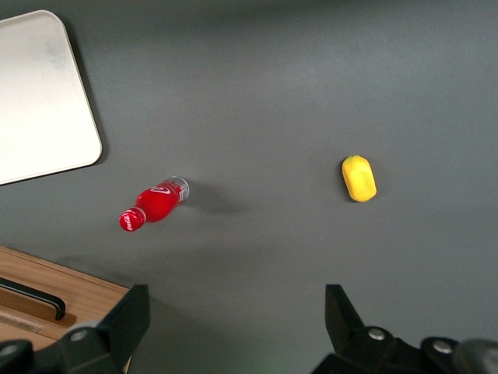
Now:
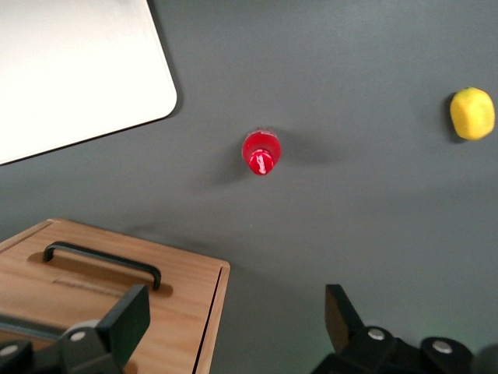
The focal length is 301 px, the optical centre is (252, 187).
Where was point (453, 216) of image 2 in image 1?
[353, 268]
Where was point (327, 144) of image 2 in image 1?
[234, 196]
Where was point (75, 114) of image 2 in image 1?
[16, 157]
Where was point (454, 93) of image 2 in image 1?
[344, 159]
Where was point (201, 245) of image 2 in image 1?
[123, 278]
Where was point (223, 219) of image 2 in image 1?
[143, 256]
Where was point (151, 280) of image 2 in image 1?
[54, 310]
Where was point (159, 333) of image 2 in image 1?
hidden
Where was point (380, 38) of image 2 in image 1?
[278, 107]
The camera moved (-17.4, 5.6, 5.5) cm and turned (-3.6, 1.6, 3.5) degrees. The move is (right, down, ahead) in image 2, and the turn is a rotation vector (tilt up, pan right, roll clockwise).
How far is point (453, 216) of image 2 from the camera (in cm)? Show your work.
In image 1: (353, 268)
Lens distortion: small
With the camera's turn undone = (353, 268) rotated by (3.6, -1.6, -3.5) degrees = (346, 242)
Parallax in x = 346 − 453 = -107 px
Pixels from centre = 346 − 252 = 94 px
Depth = (focal length × move right − pixels from centre × move ahead) ÷ parallax = (301 × (-17.4) − 94 × 5.5) ÷ (-107) = (-5237.4 − 517) ÷ (-107) = -5754.4 ÷ (-107) = 53.8 cm
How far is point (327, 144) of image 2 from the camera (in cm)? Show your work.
In image 1: (234, 196)
Lens distortion: small
With the camera's turn undone = (234, 196) rotated by (3.6, -1.6, -3.5) degrees = (226, 178)
Parallax in x = 226 − 327 = -101 px
Pixels from centre = 226 − 252 = -26 px
Depth = (focal length × move right − pixels from centre × move ahead) ÷ parallax = (301 × (-17.4) − (-26) × 5.5) ÷ (-101) = (-5237.4 − (-143)) ÷ (-101) = -5094.4 ÷ (-101) = 50.4 cm
